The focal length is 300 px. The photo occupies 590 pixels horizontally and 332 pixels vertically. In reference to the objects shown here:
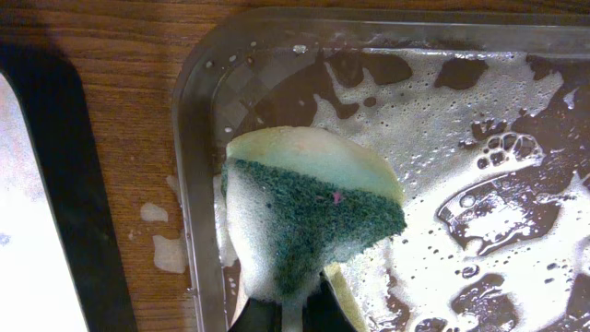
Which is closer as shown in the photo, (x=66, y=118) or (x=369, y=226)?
(x=369, y=226)

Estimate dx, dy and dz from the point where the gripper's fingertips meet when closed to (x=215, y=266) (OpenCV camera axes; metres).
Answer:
(-0.047, 0.025, 0.081)

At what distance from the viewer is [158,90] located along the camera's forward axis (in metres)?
0.145

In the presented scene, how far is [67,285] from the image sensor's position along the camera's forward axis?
0.184m

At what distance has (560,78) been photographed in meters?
0.134

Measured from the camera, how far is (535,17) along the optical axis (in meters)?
0.125

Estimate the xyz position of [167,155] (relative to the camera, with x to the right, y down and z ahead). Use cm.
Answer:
(-6.7, -0.6, 15.7)

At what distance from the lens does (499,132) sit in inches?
5.68

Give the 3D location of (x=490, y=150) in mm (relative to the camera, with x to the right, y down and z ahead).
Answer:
(97, -8, 148)

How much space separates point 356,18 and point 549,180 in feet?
0.424

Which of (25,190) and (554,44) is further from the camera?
(25,190)

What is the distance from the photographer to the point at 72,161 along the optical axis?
13.3 centimetres

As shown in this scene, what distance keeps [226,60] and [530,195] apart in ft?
0.552

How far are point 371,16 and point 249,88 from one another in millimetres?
62

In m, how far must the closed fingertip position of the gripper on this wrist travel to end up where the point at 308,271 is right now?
0.020

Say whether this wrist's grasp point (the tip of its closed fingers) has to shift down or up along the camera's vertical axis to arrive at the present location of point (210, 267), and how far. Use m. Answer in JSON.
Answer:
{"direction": "down", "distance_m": 0.025}

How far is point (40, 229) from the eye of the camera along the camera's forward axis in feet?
0.555

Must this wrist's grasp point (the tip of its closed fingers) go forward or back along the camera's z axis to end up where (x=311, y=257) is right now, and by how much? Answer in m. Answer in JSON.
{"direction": "back", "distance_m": 0.017}

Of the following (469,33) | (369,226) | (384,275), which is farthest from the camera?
(384,275)

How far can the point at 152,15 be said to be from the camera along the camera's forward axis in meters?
0.133

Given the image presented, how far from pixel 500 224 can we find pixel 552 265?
0.046 metres

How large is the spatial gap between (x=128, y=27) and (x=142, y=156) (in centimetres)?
6.2

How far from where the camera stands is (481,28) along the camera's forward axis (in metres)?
0.125

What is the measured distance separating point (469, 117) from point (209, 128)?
0.412 ft

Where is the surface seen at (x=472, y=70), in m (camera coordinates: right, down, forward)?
(0.080, -0.044, 0.135)

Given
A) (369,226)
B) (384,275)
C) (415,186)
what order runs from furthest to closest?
(384,275), (415,186), (369,226)

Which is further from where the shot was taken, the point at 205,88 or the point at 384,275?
the point at 384,275
